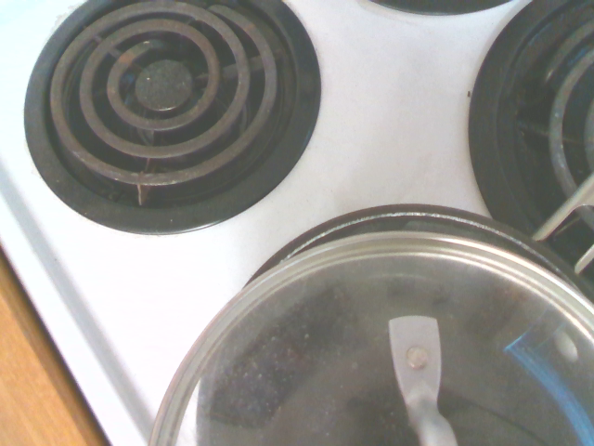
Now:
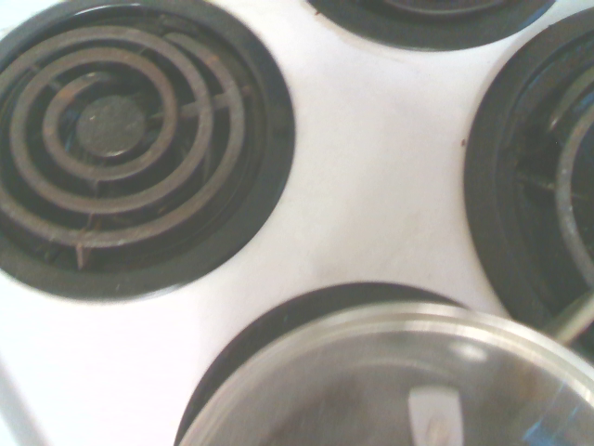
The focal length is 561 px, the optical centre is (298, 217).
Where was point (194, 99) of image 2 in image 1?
[234, 61]
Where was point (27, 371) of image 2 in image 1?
[99, 287]
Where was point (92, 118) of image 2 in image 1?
[148, 79]
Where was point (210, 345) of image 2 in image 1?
[249, 267]
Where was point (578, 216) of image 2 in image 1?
[570, 155]
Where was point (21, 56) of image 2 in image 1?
[87, 28]
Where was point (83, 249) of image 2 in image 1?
[143, 187]
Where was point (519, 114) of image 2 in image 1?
[519, 68]
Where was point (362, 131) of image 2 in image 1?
[379, 86]
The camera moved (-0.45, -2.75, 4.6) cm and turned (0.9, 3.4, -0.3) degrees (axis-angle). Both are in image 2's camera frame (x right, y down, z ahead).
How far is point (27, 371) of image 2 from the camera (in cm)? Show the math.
Same point in image 1: (99, 287)
Lens distortion: small
Without the rotation = (99, 287) rotated by (-0.9, -3.4, 0.3) degrees = (60, 297)
Parallax in y = 297 - 371 = -74 px
Pixels from centre = 297 - 217 = 80 px
Depth = (focal length × move down - pixels from centre × move ahead) / parallax = (561 × (-2.75) - 80 × 4.6) / (-74) = (-1542.75 - 368) / (-74) = -1910.75 / (-74) = 25.8 cm
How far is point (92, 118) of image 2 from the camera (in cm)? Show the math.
Same point in image 1: (148, 79)
Lens distortion: small
Without the rotation = (148, 79) rotated by (-0.9, -3.4, 0.3) degrees = (113, 85)
Parallax in y = 85 - 118 = -33 px
Pixels from centre = 85 - 217 = -132 px
Depth = (focal length × move down - pixels from centre × move ahead) / parallax = (561 × (-2.75) - (-132) × 4.6) / (-33) = (-1542.75 - (-607.2)) / (-33) = -935.55 / (-33) = 28.3 cm
